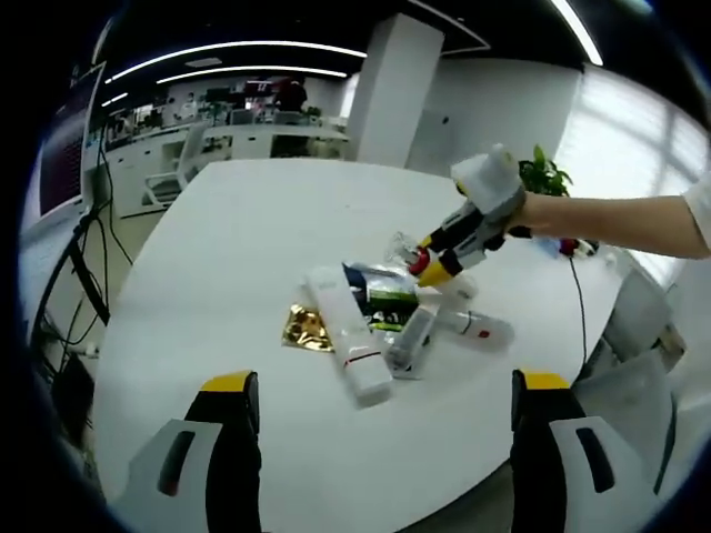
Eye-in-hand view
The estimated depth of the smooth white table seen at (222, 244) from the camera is 35.0 cm.
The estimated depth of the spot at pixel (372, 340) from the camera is 24.5 cm.
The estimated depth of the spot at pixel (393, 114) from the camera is 233.7 cm.
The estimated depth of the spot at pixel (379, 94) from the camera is 209.3 cm.
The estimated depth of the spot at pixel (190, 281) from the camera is 26.6 cm.
